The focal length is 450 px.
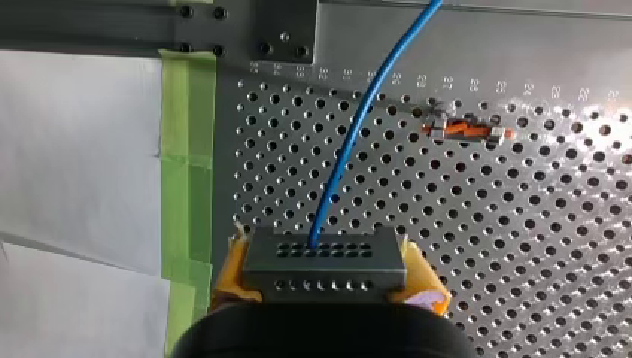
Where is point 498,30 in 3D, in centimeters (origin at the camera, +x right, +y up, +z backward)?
(13.6, 12.2, -34.1)

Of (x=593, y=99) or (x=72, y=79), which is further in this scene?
(x=72, y=79)

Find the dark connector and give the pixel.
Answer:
(324,258)

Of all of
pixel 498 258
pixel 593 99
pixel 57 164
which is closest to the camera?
pixel 593 99

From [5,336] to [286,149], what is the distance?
1.342 ft

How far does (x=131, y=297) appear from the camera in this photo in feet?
1.505

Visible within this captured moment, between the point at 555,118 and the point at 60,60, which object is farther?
the point at 60,60

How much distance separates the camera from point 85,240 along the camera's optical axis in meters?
0.456

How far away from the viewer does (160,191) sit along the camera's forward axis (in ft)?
1.392

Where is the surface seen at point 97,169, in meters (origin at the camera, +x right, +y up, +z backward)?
(-0.212, 0.021, -0.434)

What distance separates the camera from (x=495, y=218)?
1.216 feet

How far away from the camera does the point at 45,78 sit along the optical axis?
0.424 metres

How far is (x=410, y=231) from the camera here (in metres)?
0.387

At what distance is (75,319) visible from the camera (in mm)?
484

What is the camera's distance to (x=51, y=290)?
48.0cm

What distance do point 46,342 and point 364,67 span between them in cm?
45.5

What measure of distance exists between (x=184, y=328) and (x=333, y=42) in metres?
0.310

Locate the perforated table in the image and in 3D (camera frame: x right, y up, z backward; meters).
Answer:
[523,246], at (0.171, -0.046, -0.374)

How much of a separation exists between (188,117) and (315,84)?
0.392 feet
